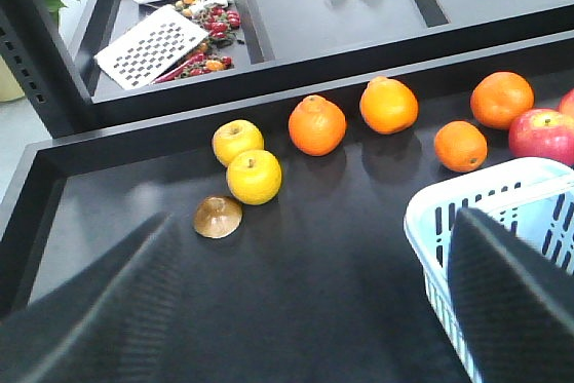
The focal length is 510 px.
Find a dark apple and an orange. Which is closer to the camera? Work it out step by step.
Dark apple: pixel (544, 132), depth ≈ 69.1 cm
Orange: pixel (503, 97), depth ≈ 77.0 cm
Depths: 69.1 < 77.0
Closer: dark apple
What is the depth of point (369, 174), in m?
0.779
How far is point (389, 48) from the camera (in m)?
0.944
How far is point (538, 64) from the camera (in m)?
0.898
